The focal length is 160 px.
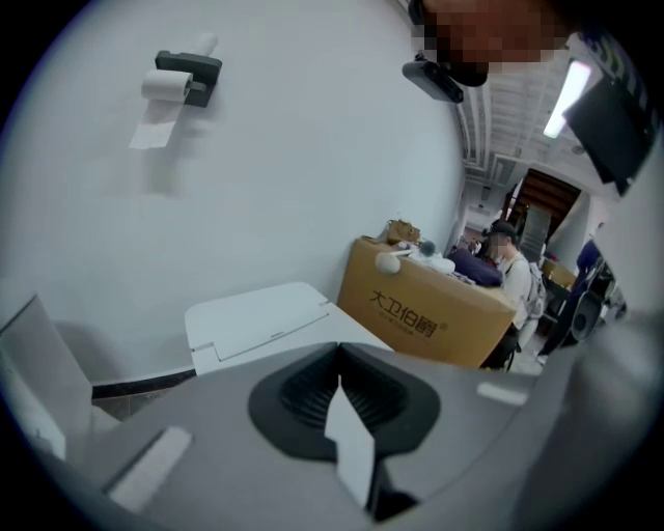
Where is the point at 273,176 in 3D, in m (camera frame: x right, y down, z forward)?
(-0.211, -0.300, 0.468)

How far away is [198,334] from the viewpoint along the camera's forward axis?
0.26 m

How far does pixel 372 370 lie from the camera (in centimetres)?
7.3

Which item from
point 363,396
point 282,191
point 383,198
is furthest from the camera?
point 383,198

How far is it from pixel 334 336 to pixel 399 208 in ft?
3.59

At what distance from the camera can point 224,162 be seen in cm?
34.9

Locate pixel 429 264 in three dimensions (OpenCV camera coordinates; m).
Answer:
(0.419, 0.002, 0.635)

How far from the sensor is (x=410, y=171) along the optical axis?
1.04 meters

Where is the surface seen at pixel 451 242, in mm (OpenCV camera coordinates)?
(3109, -598, 3563)

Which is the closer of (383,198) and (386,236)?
(383,198)

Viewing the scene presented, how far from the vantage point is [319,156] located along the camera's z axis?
1.782 ft

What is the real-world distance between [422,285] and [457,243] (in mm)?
4997

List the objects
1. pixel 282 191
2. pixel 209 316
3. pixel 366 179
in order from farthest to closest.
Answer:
pixel 366 179 → pixel 282 191 → pixel 209 316

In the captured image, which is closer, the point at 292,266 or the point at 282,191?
the point at 282,191

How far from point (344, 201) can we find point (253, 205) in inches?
16.95

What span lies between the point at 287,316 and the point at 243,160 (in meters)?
0.49

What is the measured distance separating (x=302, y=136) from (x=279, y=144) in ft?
0.32

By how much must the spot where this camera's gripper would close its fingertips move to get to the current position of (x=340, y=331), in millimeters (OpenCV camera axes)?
(7, 128, 290)

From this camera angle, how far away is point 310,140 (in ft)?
1.61

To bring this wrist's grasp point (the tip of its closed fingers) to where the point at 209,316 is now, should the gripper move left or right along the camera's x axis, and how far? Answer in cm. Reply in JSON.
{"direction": "left", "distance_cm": 31.7}

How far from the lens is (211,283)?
45.2 centimetres

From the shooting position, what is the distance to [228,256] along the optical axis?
0.47 m

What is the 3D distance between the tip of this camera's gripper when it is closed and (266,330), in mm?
303

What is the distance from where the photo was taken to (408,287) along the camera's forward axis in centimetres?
64.9

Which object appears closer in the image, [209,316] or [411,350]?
[209,316]

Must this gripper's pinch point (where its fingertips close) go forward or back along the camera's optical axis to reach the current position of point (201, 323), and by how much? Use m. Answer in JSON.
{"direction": "forward", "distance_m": 0.174}

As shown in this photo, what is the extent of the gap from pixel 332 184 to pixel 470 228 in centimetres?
534.5
